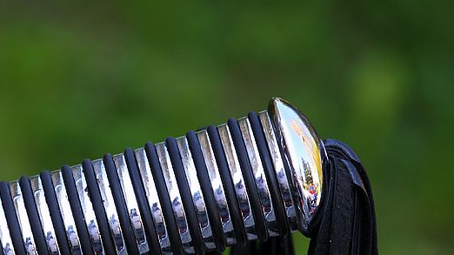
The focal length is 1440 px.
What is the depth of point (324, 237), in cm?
50.0
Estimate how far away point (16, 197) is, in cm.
48.5
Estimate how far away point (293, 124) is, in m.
0.481
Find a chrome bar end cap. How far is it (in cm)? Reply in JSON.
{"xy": [299, 158], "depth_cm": 47.8}
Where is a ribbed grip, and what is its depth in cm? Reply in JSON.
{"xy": [127, 211], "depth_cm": 48.0}
